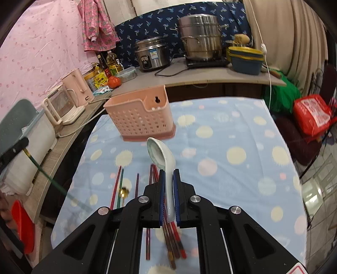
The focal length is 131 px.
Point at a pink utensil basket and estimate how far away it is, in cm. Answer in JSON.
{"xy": [138, 117], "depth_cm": 34.9}
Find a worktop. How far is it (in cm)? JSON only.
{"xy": [241, 134], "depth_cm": 33.5}
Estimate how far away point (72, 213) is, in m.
0.274
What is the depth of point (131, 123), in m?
0.373
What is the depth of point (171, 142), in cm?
38.0
